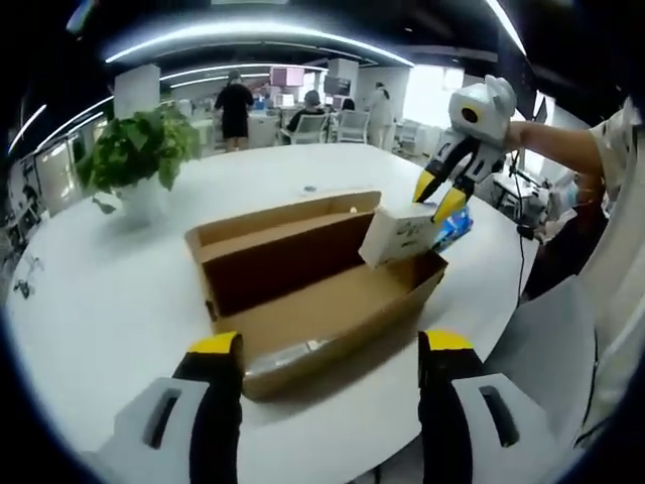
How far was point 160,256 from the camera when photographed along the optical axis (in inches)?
12.96

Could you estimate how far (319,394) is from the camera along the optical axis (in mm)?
196

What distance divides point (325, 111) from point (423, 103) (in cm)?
350.6

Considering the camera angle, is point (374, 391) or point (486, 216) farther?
point (486, 216)

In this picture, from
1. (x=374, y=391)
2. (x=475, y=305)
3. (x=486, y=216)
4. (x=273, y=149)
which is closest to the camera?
(x=374, y=391)

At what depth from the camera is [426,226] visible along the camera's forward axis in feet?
0.760

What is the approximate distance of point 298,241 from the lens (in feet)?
0.967

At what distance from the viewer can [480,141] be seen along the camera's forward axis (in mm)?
199

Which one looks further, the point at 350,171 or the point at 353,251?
the point at 350,171

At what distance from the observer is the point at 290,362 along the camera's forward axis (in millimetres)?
153

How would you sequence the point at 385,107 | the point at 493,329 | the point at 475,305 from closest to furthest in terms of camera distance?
the point at 493,329
the point at 475,305
the point at 385,107

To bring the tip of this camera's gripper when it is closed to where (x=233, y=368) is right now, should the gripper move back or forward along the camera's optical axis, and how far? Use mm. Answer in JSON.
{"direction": "back", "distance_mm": 45}

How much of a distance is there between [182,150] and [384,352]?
0.624 metres

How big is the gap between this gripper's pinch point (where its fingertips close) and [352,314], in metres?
0.178

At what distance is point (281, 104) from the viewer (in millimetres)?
2876

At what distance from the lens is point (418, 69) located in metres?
3.876

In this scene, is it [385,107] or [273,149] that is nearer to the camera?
[273,149]

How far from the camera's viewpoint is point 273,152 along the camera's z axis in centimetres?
93.4

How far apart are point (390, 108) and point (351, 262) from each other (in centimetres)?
374.3

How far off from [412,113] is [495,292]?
18.471ft

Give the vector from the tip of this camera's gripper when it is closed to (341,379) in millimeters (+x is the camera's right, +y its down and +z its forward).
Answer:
(15, 114, 89)

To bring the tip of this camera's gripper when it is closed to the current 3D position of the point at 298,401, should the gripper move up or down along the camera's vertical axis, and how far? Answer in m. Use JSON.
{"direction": "down", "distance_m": 0.129}

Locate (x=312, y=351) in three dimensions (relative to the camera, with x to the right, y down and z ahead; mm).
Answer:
(-15, 93, 162)

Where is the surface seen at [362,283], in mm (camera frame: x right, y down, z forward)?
(51, 70, 339)

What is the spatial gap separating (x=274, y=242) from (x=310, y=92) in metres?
2.527

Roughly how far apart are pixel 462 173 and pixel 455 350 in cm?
21.1

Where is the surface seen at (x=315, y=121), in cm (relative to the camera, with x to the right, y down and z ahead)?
(-18.5, -148.1, 236.2)
